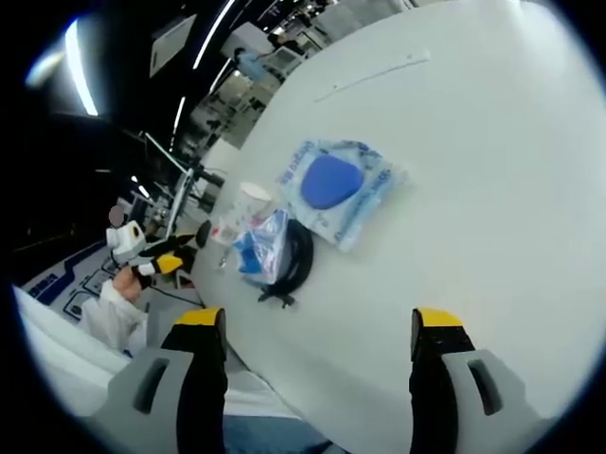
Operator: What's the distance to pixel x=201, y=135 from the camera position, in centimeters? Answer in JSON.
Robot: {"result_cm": 427.2}
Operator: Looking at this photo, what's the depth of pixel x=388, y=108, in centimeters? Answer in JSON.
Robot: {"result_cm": 25.0}
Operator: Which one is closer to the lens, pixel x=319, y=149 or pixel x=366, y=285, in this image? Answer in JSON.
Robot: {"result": "pixel x=366, y=285"}
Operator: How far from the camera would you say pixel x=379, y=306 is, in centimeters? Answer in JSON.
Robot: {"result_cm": 16.0}
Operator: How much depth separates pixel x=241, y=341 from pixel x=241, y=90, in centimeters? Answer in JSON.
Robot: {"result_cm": 371.9}
